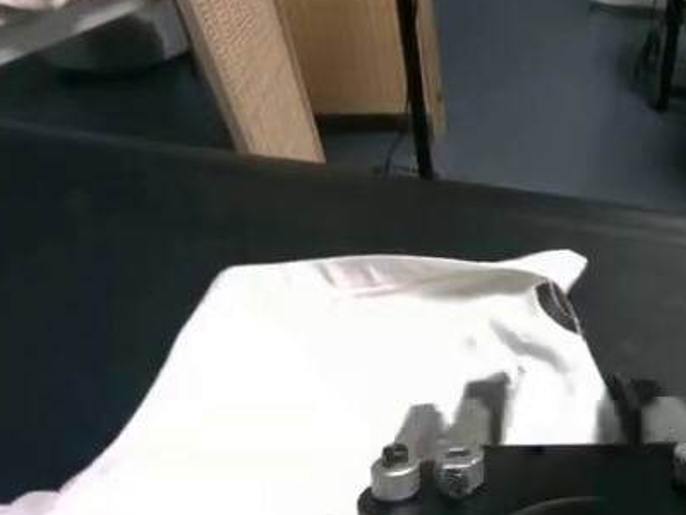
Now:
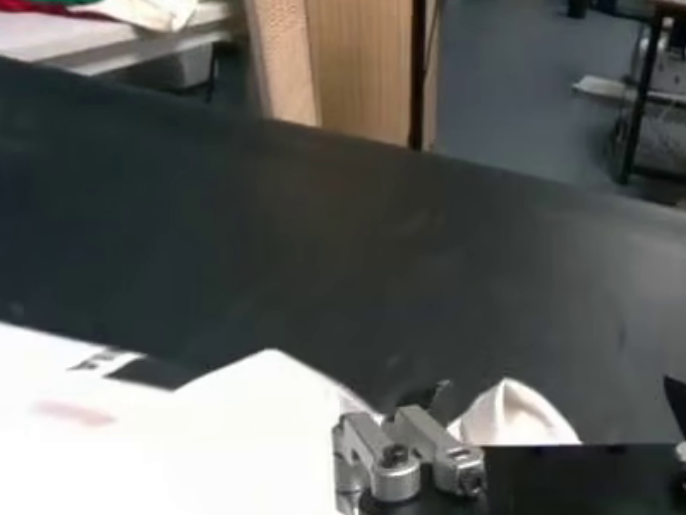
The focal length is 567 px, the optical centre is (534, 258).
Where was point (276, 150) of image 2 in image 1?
[141, 212]
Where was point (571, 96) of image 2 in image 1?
[591, 12]
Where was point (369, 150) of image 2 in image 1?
[298, 188]
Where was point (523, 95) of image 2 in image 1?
[538, 17]
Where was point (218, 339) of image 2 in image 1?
out of view
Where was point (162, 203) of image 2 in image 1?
out of view
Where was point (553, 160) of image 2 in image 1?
[579, 91]
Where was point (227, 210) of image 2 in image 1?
[10, 380]
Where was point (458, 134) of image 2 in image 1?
[470, 73]
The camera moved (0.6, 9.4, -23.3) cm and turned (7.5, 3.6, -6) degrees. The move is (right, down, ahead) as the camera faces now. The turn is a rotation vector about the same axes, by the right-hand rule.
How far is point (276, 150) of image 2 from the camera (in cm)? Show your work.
Same point in image 1: (141, 212)
Lens distortion: small
Without the rotation = (141, 212) rotated by (-7.5, -3.6, 6) degrees = (92, 241)
Parallax in x = 92 - 276 = -184 px
Pixels from centre = 92 - 534 = -442 px
Depth = (focal length · move right - pixels from centre · move ahead) / parallax = (567 · 0.6 - (-442) · (-23.3)) / (-184) = (340.2 - 10298.6) / (-184) = -9958.4 / (-184) = 54.1 cm
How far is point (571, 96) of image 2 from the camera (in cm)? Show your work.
Same point in image 1: (591, 12)
Lens distortion: small
Without the rotation = (591, 12) rotated by (-7.5, -3.6, 6) degrees = (574, 102)
Parallax in y = 102 - 96 = 6 px, too small to triangulate
Depth ≈ 345.6 cm
